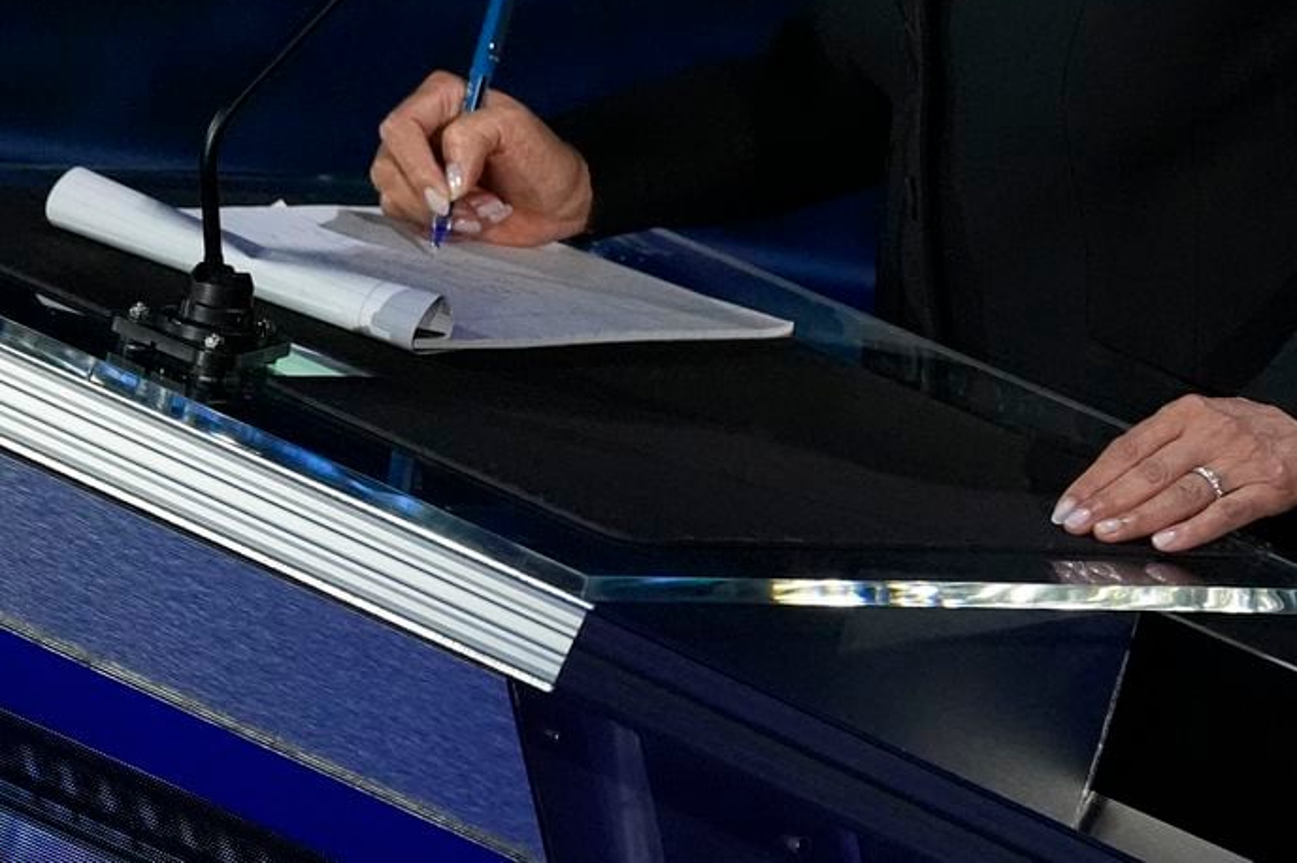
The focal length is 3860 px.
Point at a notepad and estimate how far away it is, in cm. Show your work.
Pixel: (410, 276)
Edges: (48, 213), (788, 332)
Apparent span = √((788 − 48)² + (332 − 213)²) = 750 px
Physical span ≈ 35.0 cm
Distance = focal length × physical span ÷ apparent span = 3860 × 35.0 ÷ 750 = 180.1 cm
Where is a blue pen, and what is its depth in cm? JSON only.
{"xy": [483, 68], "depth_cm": 196.6}
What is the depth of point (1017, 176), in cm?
201.7
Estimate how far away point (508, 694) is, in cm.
145.5
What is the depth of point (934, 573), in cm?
151.1
